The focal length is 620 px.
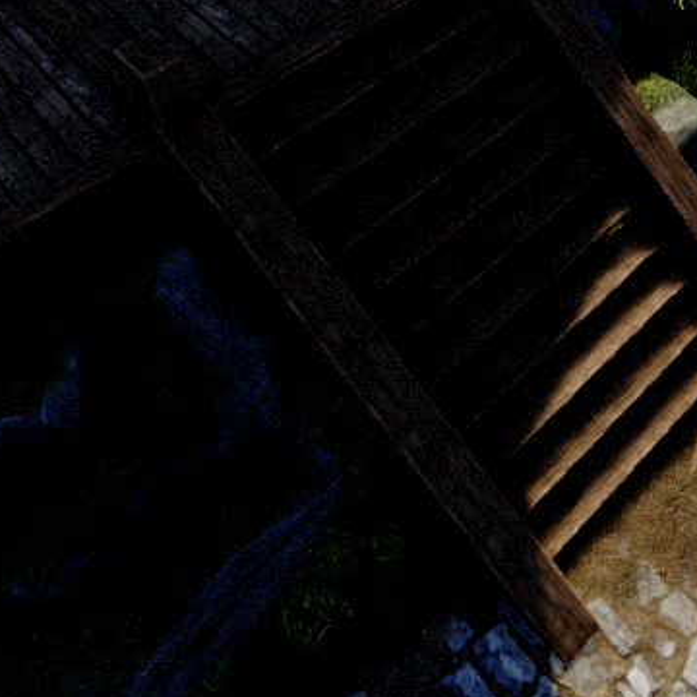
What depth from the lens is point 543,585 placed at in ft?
14.5

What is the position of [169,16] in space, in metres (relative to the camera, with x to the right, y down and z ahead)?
(-1.37, -2.58, 4.61)

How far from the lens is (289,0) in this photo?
15.1ft

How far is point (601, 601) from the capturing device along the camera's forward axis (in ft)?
15.0

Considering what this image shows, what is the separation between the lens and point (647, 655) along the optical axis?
4.43 meters

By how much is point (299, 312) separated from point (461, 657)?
2647mm

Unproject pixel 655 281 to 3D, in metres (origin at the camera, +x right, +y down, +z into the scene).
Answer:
(2.57, -0.58, 5.02)

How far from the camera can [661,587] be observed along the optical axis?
4600mm

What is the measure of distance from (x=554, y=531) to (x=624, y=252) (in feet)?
7.47

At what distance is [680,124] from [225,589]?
5151mm

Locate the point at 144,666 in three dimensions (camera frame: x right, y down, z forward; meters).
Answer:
(-1.08, 1.67, 3.55)

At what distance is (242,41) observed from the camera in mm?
4417

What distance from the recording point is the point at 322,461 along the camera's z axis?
4.36 m

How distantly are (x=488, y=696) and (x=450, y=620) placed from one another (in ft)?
1.66

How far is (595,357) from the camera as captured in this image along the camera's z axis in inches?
188

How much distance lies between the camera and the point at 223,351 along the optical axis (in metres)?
4.04

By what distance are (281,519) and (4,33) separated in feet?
13.8
